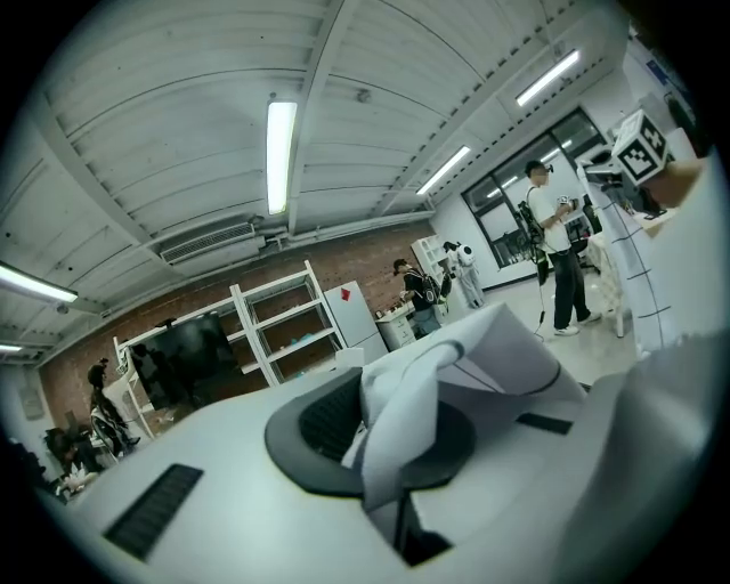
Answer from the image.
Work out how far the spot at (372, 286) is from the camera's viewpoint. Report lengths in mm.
~3253 millimeters.
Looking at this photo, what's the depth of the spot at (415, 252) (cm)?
~387.8 centimeters.
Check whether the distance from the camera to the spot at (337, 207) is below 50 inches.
No.
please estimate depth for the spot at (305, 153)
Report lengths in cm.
~130.5 centimeters.
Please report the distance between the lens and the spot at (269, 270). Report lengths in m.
~2.553 meters.
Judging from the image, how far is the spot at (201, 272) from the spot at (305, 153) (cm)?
~217.8 centimeters.
